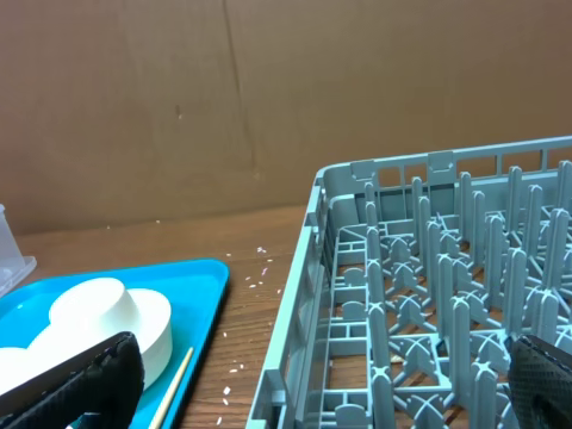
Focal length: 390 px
Identify whether the teal tray at pixel x=191, y=280 is left or right of the gripper in the image.
Left for the teal tray at pixel x=191, y=280.

Which way is the grey rack at pixel x=554, y=252, left or right of the gripper jaws?
Right for the grey rack at pixel x=554, y=252.

how far do the fingers have to go forward to get to the teal tray at pixel x=191, y=280
A rough figure will do.
32 centimeters forward.

What's the approach-axis offset to the grey rack at pixel x=554, y=252 from the fingertips? A rough figure will do.
Around 22 centimeters to go.

